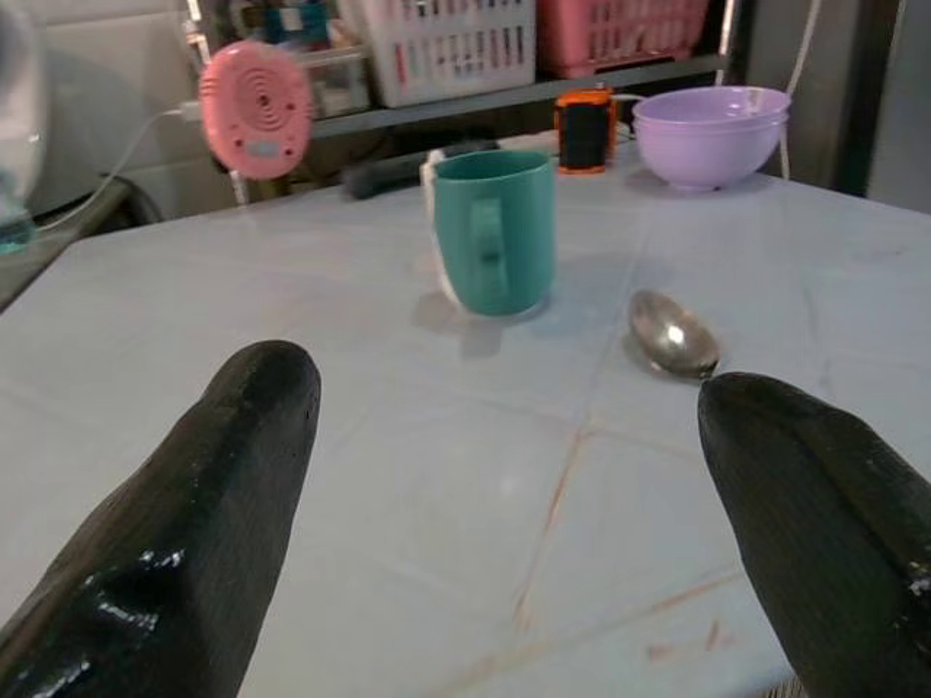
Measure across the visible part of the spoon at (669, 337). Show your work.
Real span: about 3.2 cm
Edges: (651, 361), (689, 314)
Apparent span = sqrt((689 - 651)^2 + (361 - 314)^2) = 60 px
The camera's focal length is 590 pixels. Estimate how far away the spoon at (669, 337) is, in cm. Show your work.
Distance = focal length * real span / apparent span = 590 * 3.2 / 60 = 31.5 cm
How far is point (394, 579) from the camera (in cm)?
21.6
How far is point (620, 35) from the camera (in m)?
0.823
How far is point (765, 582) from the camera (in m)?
0.081
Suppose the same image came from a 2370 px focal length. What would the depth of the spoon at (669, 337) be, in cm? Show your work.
Distance = focal length * real span / apparent span = 2370 * 3.2 / 60 = 126.4 cm
